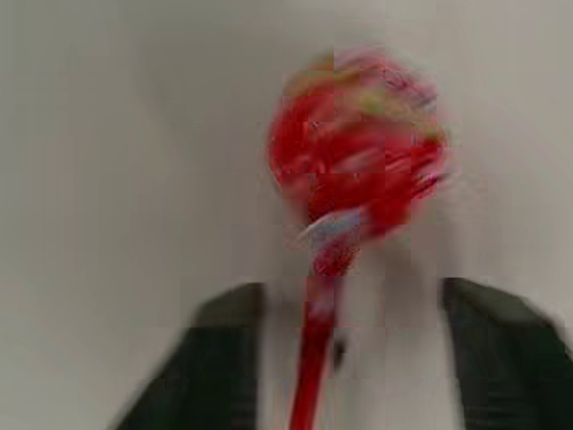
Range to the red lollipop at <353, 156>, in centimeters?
8.6 centimeters
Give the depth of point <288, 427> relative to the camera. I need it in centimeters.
9.9 centimeters
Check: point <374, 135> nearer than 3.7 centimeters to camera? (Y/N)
N
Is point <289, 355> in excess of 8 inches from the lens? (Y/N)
N
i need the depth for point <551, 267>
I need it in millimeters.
101 millimeters
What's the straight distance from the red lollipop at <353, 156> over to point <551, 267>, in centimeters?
4.1 centimeters
